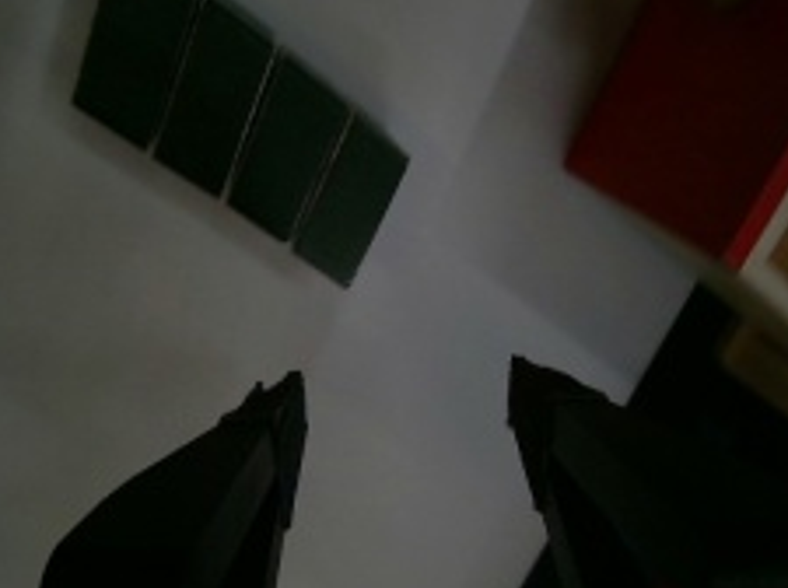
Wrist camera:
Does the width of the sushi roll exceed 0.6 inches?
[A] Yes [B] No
A
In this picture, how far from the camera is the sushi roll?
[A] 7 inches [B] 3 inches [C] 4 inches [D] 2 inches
A
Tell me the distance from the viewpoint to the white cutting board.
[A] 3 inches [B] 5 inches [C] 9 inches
C
